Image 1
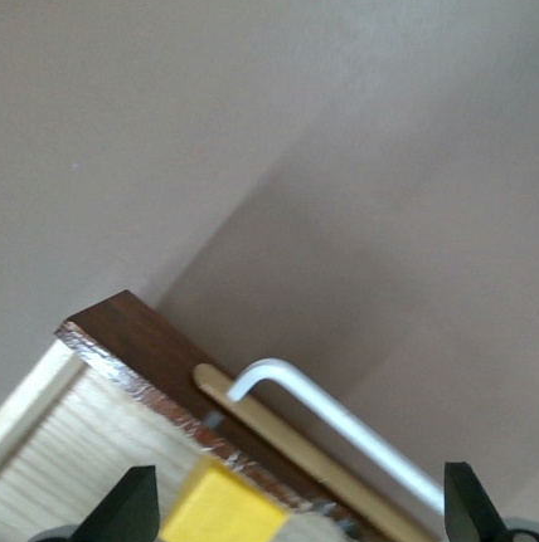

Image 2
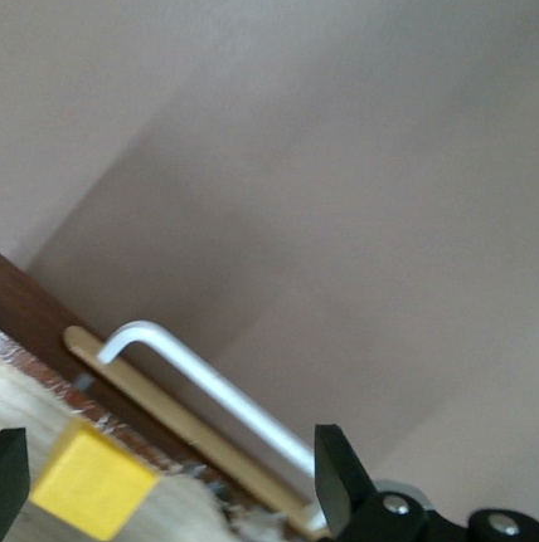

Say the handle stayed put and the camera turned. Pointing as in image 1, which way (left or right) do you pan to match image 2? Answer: Right
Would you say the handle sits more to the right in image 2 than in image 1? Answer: No
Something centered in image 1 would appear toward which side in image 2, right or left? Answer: Left
